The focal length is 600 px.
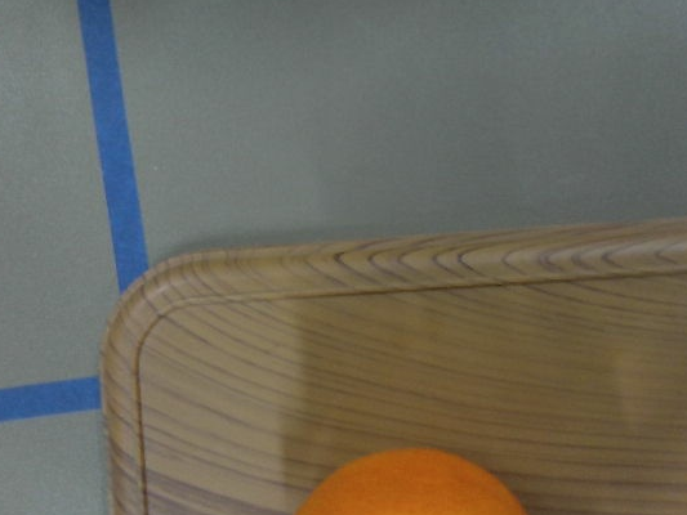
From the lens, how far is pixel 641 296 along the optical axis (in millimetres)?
164

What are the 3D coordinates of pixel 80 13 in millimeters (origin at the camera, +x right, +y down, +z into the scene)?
(-81, -76, 186)

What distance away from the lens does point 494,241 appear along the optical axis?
17.0cm

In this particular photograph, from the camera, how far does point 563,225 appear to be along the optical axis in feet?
0.570

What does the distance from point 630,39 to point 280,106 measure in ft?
0.345

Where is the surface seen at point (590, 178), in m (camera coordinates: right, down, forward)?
(0.072, -0.023, 0.173)

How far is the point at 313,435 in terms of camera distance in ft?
0.557

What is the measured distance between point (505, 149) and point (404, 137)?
30 millimetres

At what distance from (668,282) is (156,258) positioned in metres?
0.148

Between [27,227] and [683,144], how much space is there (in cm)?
19.8

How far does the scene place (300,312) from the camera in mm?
170

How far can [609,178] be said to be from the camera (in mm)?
173

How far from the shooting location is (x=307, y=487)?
0.170 metres

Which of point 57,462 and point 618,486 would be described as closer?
point 618,486

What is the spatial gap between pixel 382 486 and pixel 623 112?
124 millimetres

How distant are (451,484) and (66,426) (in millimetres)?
120

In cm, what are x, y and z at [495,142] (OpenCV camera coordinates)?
(4.5, -3.4, 17.6)

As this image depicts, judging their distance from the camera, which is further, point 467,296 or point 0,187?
point 0,187

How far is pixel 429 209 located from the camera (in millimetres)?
177

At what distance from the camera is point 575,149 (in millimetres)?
174
